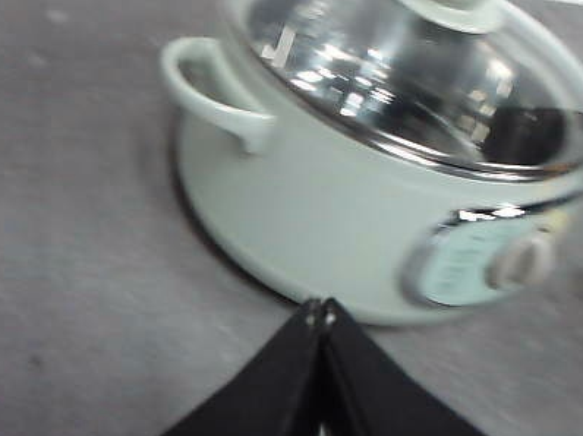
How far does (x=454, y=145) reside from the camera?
48.3 centimetres

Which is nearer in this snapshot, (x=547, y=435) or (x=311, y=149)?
(x=311, y=149)

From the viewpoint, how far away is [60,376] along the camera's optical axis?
330mm

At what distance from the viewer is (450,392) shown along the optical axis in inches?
15.26

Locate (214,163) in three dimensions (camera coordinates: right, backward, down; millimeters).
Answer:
(-42, -365, -30)

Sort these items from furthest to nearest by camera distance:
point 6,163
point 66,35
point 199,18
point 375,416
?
point 199,18, point 66,35, point 6,163, point 375,416

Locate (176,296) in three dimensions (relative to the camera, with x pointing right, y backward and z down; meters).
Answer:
(-0.065, -0.382, 0.044)

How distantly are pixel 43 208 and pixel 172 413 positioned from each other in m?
0.15

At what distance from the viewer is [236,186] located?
1.168 feet

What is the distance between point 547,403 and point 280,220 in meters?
0.20

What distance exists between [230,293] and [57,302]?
0.09m

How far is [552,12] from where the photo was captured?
0.90 m

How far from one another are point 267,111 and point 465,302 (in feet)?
0.49

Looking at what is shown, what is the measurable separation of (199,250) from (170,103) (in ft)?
0.49

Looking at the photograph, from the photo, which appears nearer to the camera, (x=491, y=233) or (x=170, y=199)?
(x=491, y=233)

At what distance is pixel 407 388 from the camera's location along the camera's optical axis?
0.09m

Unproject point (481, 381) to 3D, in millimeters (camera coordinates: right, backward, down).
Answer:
(113, -399, 98)

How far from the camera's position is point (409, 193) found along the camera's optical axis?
0.31 meters

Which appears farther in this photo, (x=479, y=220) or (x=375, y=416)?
(x=479, y=220)

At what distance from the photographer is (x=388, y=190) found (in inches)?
12.25

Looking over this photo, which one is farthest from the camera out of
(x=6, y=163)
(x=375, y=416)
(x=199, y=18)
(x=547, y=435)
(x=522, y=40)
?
(x=199, y=18)

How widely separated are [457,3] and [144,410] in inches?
10.27

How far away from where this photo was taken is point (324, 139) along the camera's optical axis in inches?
12.15
